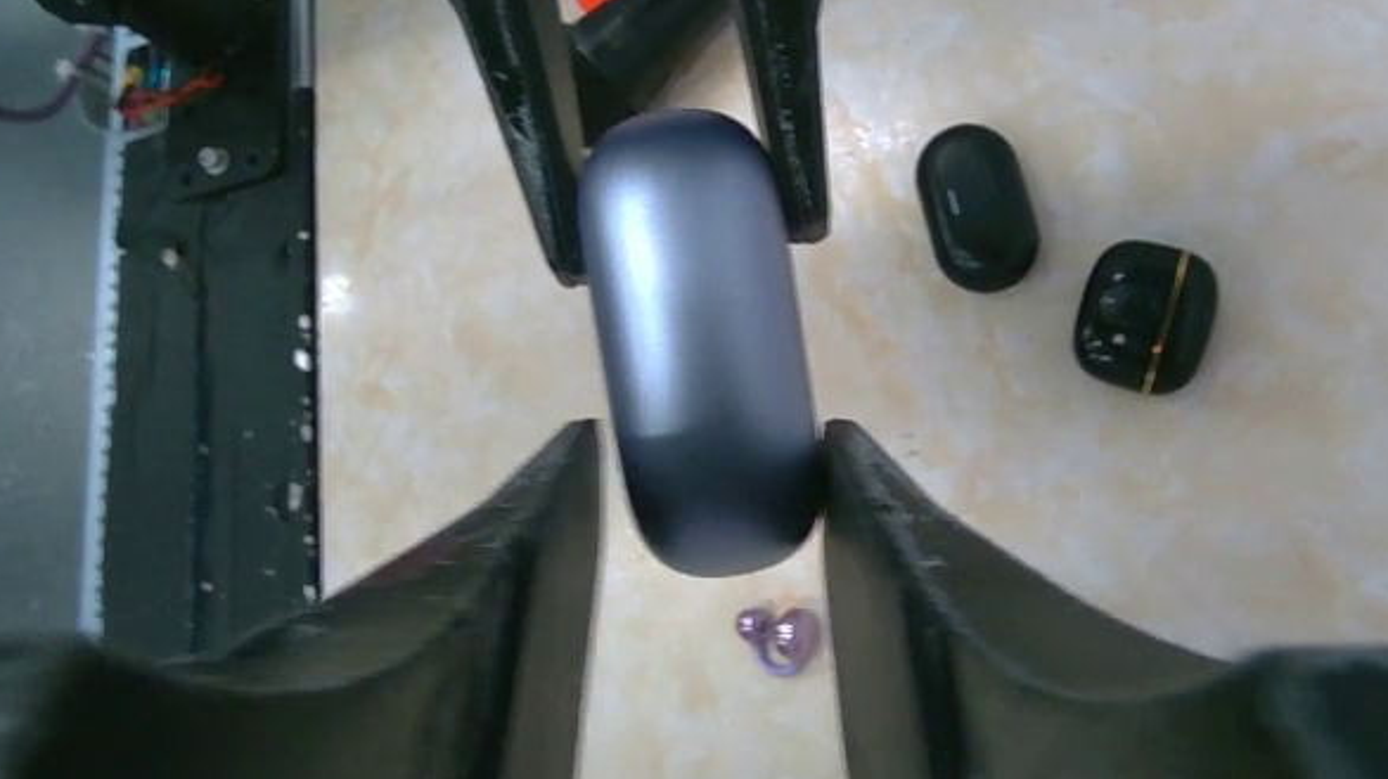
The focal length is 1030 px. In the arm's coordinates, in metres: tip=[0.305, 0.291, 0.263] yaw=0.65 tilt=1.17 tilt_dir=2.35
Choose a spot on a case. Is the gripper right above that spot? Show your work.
Case: pixel (695, 332)
Spot straight below the gripper: (712, 444)
Error right in the image: about 0.007 m
Error up in the image: about 0.008 m
Image right, in the arm's axes = (cos(yaw), sin(yaw)) = (cos(0.65), sin(0.65)) = (0.796, 0.605)
Image up, in the arm's axes = (-sin(yaw), cos(yaw)) = (-0.605, 0.796)
Move = error right * image right + error up * image up = 0.007 * (0.796, 0.605) + 0.008 * (-0.605, 0.796) = (0.001, 0.011) m
Goal = tip + move = (0.305, 0.291) + (0.001, 0.011) = (0.306, 0.302) m
Length of the move = sqrt(0.001^2 + 0.011^2) = 0.011 m
Lined up (within 0.02 m)? 0.011 < 0.02, so yes
